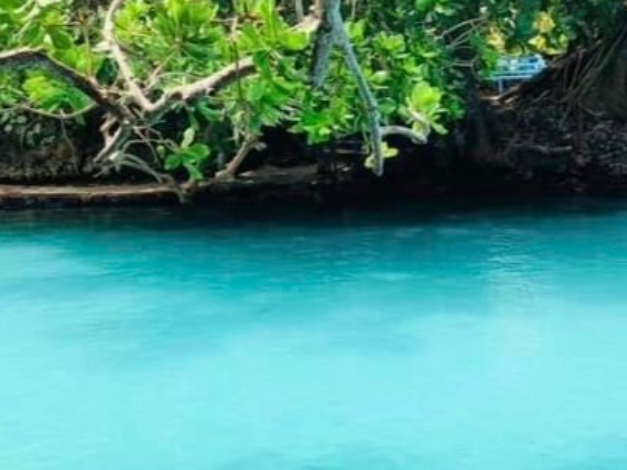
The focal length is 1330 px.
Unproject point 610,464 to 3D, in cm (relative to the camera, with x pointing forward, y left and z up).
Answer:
(733, -165, -128)

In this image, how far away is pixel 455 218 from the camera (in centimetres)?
1667

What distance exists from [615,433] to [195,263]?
6816 mm

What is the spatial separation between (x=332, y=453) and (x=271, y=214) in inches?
386

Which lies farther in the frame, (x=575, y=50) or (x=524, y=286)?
(x=575, y=50)

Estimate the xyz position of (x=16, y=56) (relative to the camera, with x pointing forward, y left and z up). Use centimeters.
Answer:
(430, 94, 57)

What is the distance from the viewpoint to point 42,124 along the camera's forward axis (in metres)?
18.1

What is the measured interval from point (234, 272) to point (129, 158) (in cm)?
682

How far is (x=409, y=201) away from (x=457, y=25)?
15.4 ft

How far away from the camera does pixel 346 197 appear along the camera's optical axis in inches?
724

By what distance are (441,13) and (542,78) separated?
7242 mm

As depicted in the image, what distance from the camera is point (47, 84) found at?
5.24 m

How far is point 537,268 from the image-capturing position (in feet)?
43.3

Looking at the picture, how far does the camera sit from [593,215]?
16.5 meters

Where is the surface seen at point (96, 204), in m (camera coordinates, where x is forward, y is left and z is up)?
(17.76, 2.85, 0.40)

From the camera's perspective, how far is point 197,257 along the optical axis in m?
14.3

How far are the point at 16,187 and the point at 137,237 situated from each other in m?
3.10

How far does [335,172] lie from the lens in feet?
60.5

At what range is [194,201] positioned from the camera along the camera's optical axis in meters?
18.0
